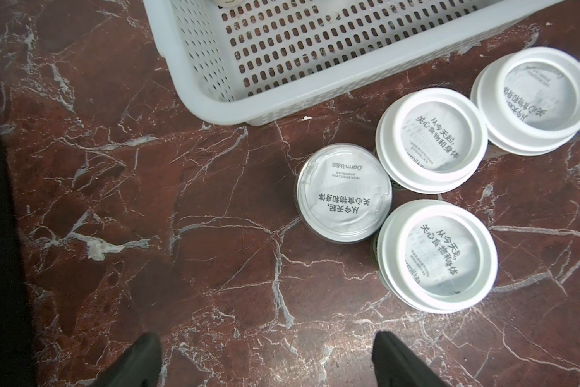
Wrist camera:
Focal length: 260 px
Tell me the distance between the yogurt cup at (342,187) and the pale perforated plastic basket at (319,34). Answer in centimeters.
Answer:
17.3cm
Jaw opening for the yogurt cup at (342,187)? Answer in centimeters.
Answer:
7.0cm
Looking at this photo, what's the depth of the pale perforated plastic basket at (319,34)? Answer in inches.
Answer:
11.0in
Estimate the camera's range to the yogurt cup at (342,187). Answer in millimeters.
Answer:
204mm
